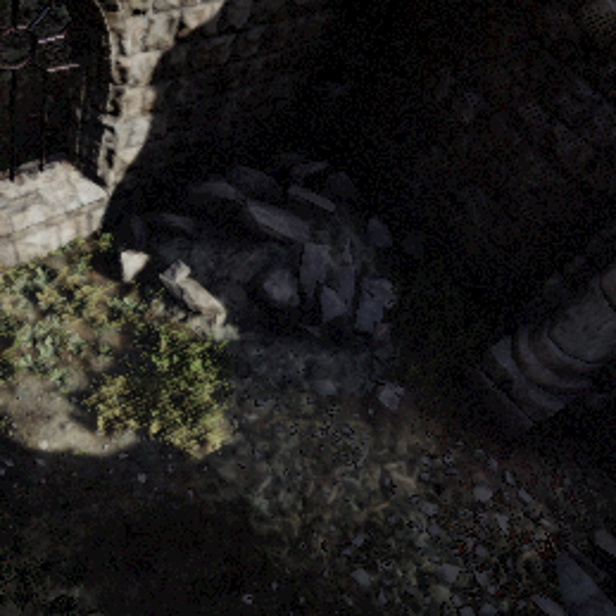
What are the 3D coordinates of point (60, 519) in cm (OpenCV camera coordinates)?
(-252, 215, 725)

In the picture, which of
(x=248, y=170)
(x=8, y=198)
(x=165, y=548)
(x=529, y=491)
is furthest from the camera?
(x=248, y=170)

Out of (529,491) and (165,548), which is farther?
(529,491)

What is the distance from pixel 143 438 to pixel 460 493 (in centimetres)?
365

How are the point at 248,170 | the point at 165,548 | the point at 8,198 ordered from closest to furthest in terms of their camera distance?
the point at 165,548
the point at 8,198
the point at 248,170

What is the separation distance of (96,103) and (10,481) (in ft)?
13.2

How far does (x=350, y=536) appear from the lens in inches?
322

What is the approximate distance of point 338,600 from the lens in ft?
25.4

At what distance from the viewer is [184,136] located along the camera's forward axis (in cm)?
913

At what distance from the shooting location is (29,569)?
678 centimetres

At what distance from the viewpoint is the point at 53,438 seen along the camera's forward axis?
769cm

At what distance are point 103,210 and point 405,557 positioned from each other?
532cm

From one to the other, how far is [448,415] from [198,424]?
3.05m

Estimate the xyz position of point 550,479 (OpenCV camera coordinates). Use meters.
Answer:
(2.76, 2.06, 9.38)

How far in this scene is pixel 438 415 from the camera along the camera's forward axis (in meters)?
9.26

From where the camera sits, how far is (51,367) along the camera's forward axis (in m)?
8.12

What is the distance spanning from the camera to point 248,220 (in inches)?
365

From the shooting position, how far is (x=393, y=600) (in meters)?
7.93

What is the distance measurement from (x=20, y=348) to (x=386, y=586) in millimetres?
4742

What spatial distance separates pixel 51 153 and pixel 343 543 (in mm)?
6110

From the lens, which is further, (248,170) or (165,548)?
(248,170)

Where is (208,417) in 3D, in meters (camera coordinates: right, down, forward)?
(-1.12, 1.20, 8.08)

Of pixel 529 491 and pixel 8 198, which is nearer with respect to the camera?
pixel 8 198
